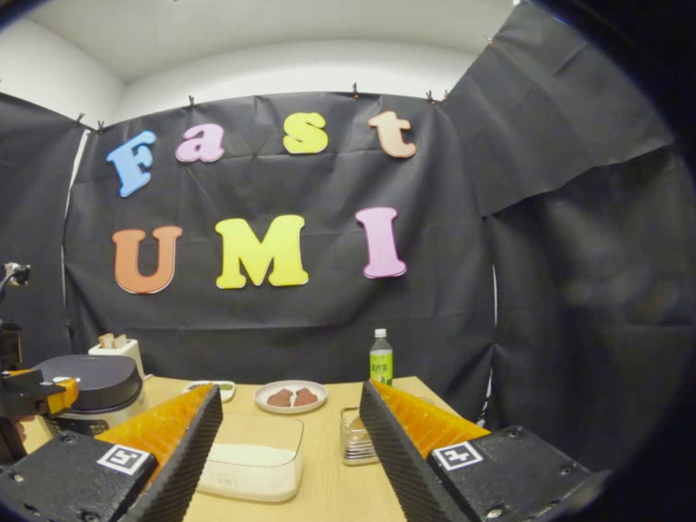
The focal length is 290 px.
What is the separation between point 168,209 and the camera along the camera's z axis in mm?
951

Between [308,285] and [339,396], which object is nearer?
[339,396]

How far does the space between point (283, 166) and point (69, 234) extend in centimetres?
101.5

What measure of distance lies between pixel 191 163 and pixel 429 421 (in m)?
1.24

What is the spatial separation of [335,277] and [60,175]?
1349mm

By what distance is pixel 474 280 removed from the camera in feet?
3.43

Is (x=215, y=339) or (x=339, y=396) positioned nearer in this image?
(x=339, y=396)

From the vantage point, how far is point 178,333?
2.869ft

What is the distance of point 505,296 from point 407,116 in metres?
1.00

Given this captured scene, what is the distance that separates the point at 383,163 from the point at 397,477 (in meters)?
1.20

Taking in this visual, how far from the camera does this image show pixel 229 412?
1.813ft

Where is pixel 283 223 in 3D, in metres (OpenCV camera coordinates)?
(-0.244, -0.166, 1.047)

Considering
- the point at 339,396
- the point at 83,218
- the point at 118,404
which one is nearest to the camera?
the point at 118,404

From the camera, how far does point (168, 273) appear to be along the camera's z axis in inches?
35.83

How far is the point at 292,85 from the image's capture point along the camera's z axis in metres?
1.16

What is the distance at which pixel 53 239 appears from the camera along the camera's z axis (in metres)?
0.67

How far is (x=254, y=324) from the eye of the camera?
96.1 cm

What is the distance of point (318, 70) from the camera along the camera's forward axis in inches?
56.95

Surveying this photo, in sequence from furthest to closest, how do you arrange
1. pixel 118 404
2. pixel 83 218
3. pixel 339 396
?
pixel 83 218, pixel 339 396, pixel 118 404

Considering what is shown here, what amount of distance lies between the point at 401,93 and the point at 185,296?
1.57 meters

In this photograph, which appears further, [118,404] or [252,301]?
[252,301]

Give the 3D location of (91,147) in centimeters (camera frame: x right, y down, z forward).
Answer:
(-119.3, -68.9, 83.0)

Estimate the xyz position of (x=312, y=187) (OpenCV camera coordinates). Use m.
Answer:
(-0.133, -0.334, 1.079)
